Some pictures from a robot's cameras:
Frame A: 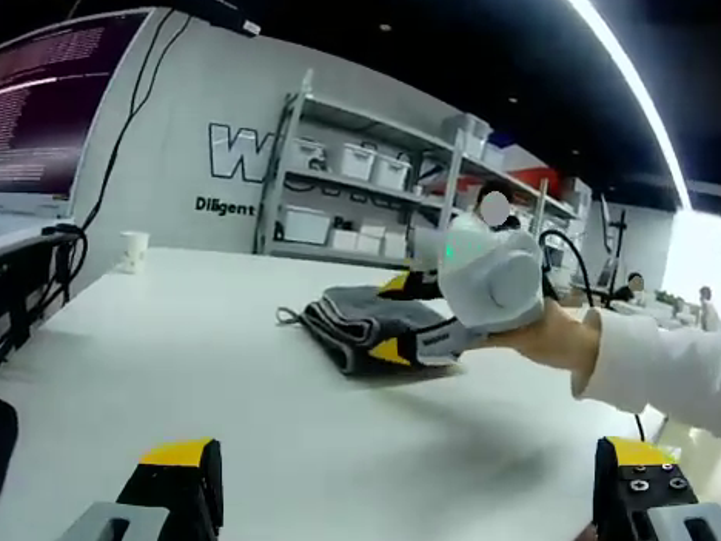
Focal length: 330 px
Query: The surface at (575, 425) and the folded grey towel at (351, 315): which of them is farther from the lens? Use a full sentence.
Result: Between the surface at (575, 425) and the folded grey towel at (351, 315), the object deeper in the scene is the folded grey towel at (351, 315).
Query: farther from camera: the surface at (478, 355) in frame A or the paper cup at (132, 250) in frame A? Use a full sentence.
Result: Checking the surface at (478, 355) in frame A against the paper cup at (132, 250) in frame A, the farther from the camera turns out to be the paper cup at (132, 250) in frame A.
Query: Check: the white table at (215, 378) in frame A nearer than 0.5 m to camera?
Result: yes
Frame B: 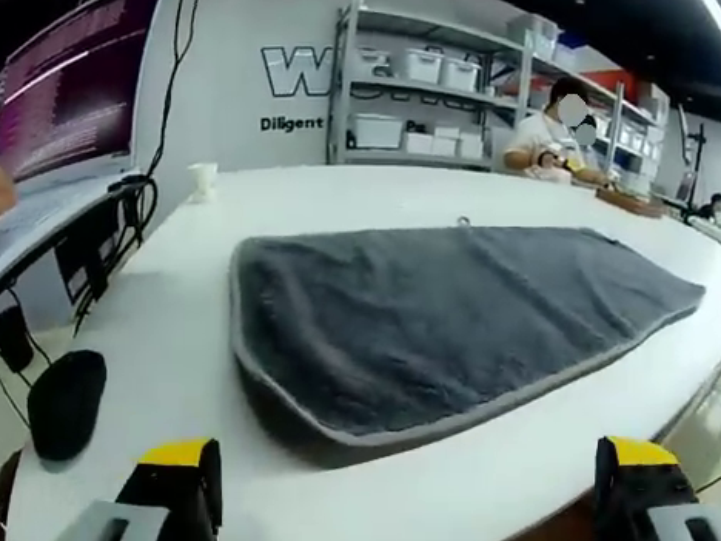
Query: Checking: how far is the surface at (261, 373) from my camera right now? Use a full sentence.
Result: The distance from the camera to the surface at (261, 373) comes out to 0.196 m.
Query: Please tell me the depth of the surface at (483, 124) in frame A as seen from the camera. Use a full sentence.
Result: The camera depth at the surface at (483, 124) in frame A is 2.964 m.
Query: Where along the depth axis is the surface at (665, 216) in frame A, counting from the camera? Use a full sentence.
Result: The surface at (665, 216) in frame A has a depth from the camera of 3.936 m.
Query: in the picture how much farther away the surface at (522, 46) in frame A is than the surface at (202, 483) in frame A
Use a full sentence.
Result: The additional distance from the camera to the surface at (522, 46) in frame A, beyond the surface at (202, 483) in frame A, is 2.322 m.
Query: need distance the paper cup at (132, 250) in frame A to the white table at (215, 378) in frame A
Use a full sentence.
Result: The estimated distance from the white table at (215, 378) in frame A to the paper cup at (132, 250) in frame A is 0.490 m.
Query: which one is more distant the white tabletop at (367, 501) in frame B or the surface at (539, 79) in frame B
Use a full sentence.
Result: Of the white tabletop at (367, 501) in frame B and the surface at (539, 79) in frame B, the one with the larger depth is the surface at (539, 79) in frame B.
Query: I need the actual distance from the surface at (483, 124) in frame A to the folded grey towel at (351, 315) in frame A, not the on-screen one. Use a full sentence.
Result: The distance of the surface at (483, 124) in frame A from the folded grey towel at (351, 315) in frame A is about 3.268 m.
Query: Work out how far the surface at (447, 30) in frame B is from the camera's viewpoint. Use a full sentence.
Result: The surface at (447, 30) in frame B is at a depth of 2.104 m.
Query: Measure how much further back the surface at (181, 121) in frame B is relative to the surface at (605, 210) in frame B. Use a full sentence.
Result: How much farther the surface at (181, 121) in frame B is than the surface at (605, 210) in frame B from the camera: 1.414 m.
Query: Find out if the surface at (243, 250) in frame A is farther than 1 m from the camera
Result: yes
